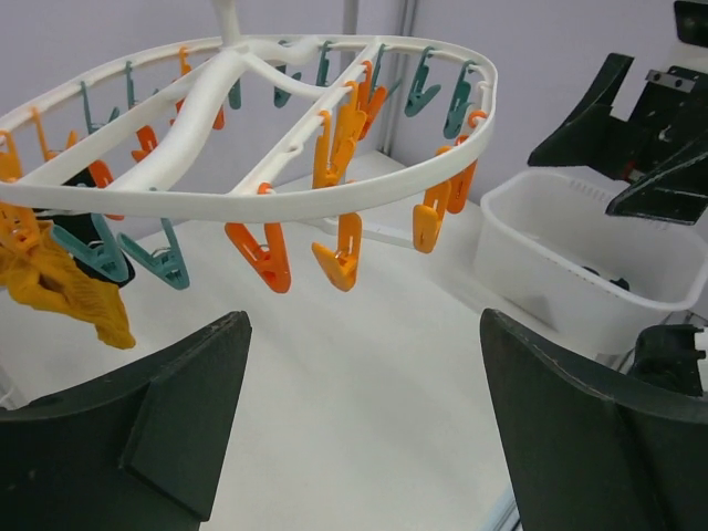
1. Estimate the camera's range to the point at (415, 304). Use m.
0.73 m
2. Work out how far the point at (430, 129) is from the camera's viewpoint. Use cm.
105 cm
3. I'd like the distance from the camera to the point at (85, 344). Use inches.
24 in
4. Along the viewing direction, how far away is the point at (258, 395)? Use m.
0.57 m
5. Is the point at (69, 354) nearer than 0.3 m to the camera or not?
No
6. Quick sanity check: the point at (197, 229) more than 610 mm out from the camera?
Yes
